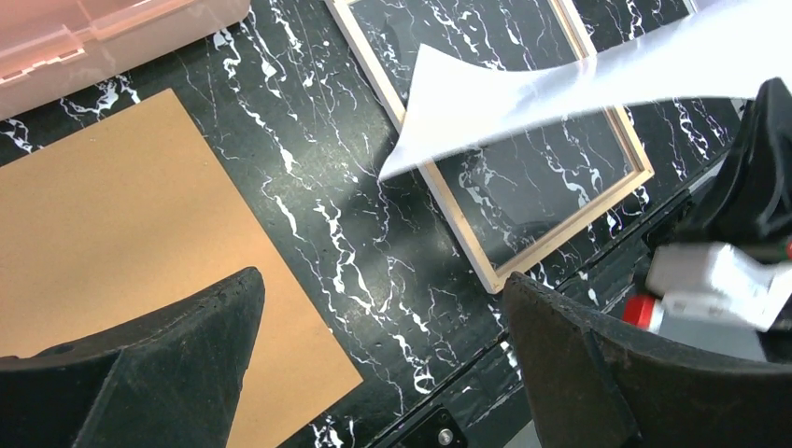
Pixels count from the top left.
Input: Tell me the along-axis distance from the gripper's tips to the brown board at <130, 226>. Roughly is fine.
Output: Roughly 19 cm
Input: I need to line up with the brown board at <130, 226>. How far sideways? Roughly is fine.
Output: 27 cm left
